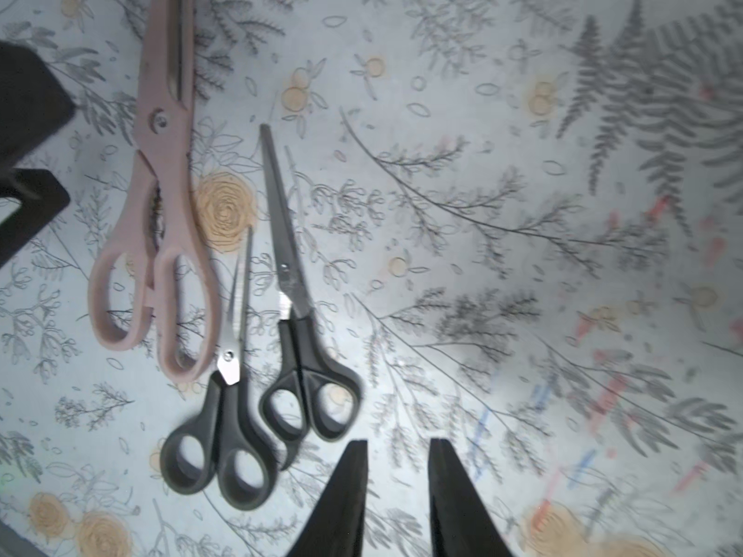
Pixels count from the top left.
Query: What is the lateral distance, with direction, from the gripper tips to the pale pink scissors? Give it in cm.
Result: 11.7 centimeters left
Query: Along the tool's pointing axis, how far past the tip is the pale pink scissors? Give it in cm.
Result: around 11.2 centimeters
Query: in my own camera frame should I move up or down so I'm pointing straight at the pale pink scissors
Result: up
